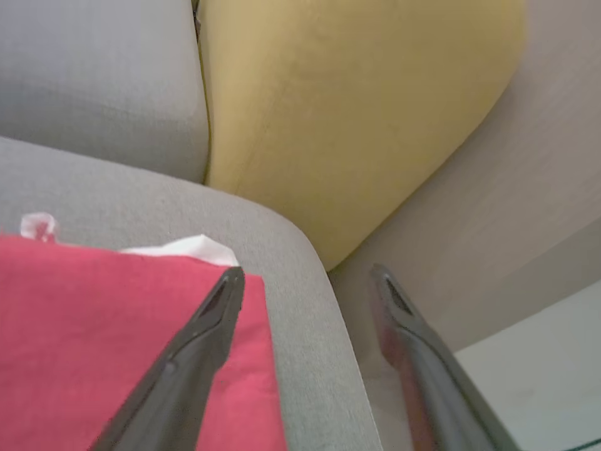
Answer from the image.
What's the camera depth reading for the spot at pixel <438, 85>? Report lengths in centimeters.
36 centimetres
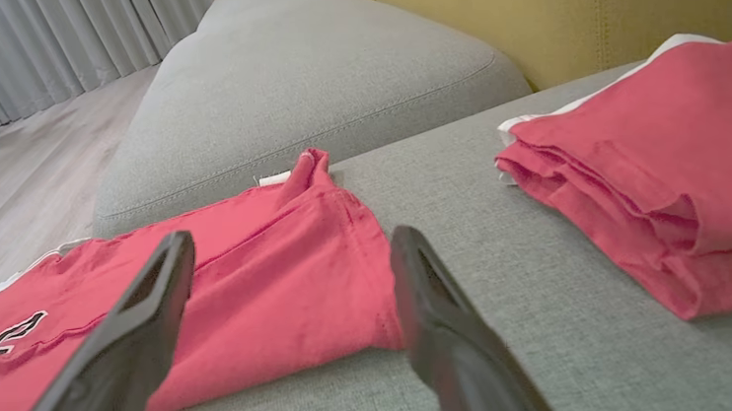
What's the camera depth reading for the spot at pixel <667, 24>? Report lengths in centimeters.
49 centimetres
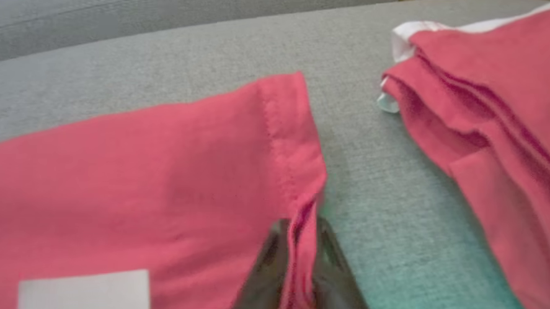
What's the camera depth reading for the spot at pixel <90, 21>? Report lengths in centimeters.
35 centimetres
